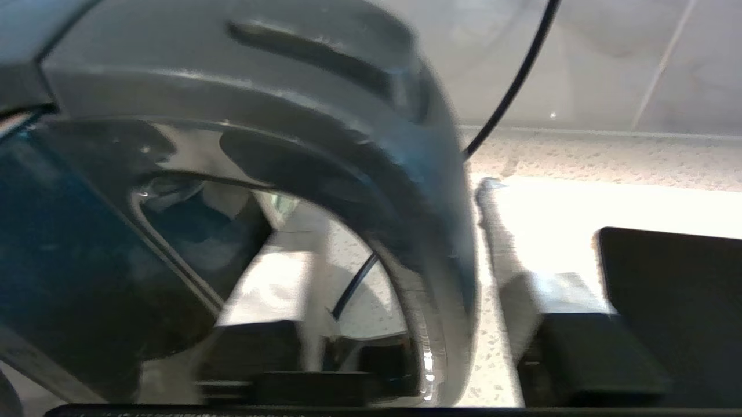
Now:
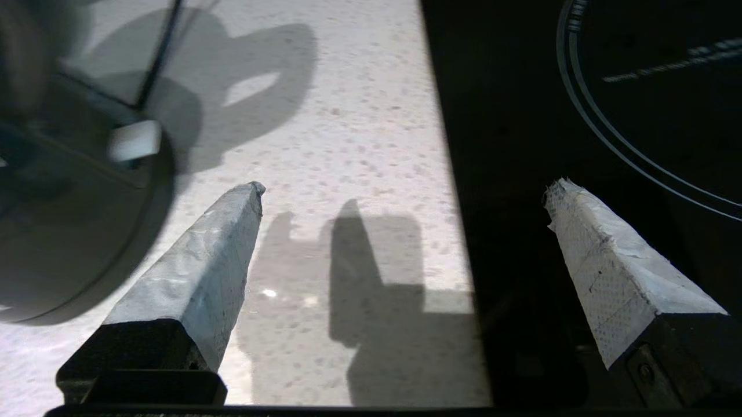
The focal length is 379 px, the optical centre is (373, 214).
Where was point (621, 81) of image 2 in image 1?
out of view
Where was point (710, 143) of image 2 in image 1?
out of view
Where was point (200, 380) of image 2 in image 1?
on the gripper
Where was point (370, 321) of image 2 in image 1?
out of view
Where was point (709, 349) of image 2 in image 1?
on the gripper
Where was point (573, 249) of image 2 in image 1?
on the gripper
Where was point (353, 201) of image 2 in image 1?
out of view
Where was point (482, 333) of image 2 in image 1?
out of view
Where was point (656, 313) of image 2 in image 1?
on the gripper
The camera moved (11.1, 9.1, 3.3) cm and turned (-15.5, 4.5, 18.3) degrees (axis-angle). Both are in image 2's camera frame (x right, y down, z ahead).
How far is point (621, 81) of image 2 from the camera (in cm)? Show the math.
In image 1: out of view, so can't triangulate
Estimated depth ≈ 17.8 cm
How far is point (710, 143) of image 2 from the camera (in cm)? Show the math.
In image 1: out of view, so can't triangulate
Estimated depth ≈ 15.9 cm
